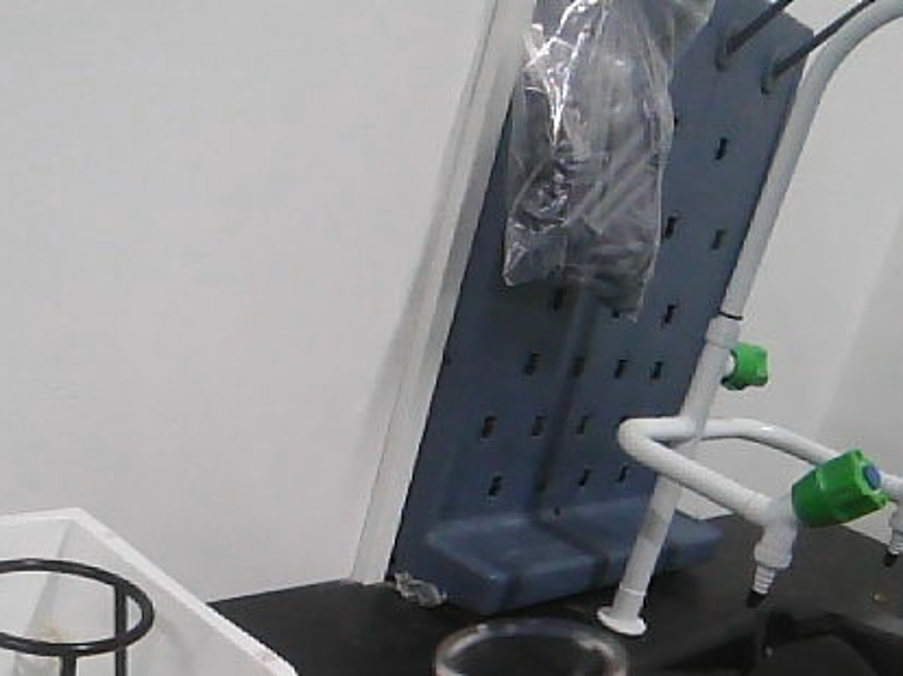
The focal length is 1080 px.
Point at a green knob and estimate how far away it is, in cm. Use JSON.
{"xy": [838, 491], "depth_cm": 67.3}
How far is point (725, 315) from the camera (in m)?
0.856
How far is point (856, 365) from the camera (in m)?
1.477
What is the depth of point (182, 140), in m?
0.616
